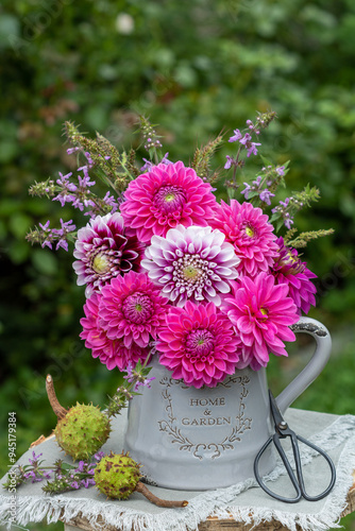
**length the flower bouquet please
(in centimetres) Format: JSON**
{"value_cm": 39.8}

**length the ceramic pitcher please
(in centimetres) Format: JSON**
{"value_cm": 23.5}

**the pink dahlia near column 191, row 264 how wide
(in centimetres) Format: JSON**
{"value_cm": 9.6}

